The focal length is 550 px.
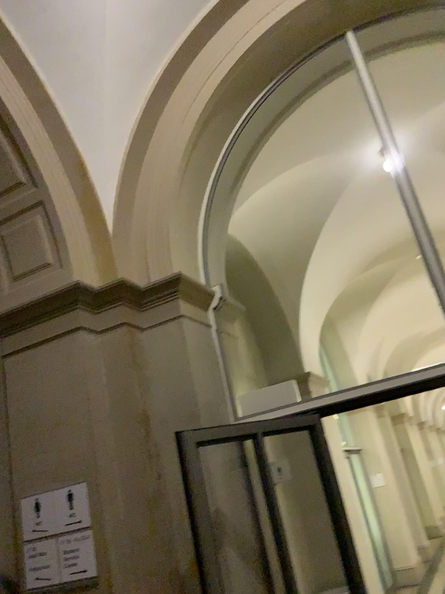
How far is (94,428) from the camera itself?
275cm

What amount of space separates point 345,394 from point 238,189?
182 cm

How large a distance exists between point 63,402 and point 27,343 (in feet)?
1.47

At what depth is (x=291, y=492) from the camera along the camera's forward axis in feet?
8.40

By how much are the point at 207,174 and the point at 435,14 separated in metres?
1.73

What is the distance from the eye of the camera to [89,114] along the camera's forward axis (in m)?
3.14

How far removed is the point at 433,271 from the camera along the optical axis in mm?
2907

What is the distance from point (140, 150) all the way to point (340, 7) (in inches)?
58.8

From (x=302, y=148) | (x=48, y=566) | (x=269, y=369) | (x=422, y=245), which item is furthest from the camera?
(x=302, y=148)

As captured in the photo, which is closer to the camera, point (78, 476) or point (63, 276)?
point (78, 476)

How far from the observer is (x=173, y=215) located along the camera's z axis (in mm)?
3287

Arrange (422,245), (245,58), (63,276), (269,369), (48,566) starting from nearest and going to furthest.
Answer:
1. (48,566)
2. (422,245)
3. (63,276)
4. (245,58)
5. (269,369)

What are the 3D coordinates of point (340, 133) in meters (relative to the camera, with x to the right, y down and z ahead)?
(1.08, -1.50, 4.99)

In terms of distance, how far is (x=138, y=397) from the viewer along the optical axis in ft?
9.57

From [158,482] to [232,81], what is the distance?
94.0 inches

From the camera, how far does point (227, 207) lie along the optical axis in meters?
3.89

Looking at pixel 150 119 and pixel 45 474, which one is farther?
pixel 150 119

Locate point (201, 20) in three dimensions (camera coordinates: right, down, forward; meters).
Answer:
(-0.12, -1.68, 3.32)

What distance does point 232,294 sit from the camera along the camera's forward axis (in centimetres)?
390

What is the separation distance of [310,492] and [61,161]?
7.42 ft

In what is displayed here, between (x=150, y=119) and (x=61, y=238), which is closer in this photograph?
(x=61, y=238)

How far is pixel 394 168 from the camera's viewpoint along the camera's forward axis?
3.13 metres

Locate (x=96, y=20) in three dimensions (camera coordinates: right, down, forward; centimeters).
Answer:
(-68, -149, 295)
